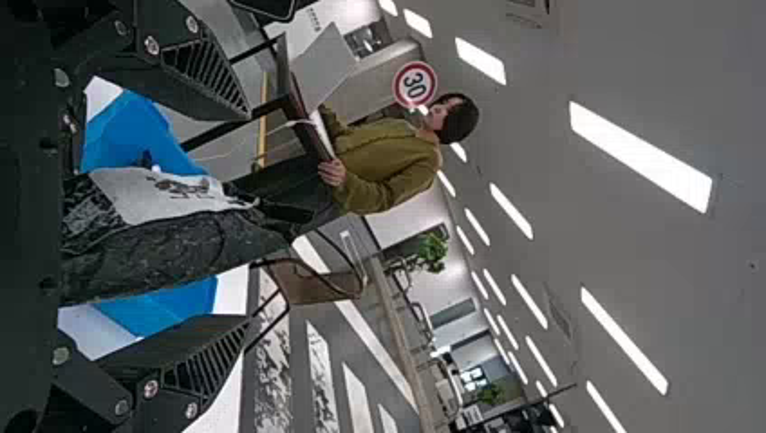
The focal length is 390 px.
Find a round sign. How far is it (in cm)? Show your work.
Pixel: (414, 85)
Edge pixels: (414, 62), (414, 109)
Size in pixels = 109 - 62 = 47 px
Physical size ≈ 44.5 cm
Depth = focal length × physical size / size in pixels = 390 × 44.5 / 47 = 369.3 cm
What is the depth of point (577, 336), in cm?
551.2
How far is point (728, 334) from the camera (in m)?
2.568
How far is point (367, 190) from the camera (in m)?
1.567
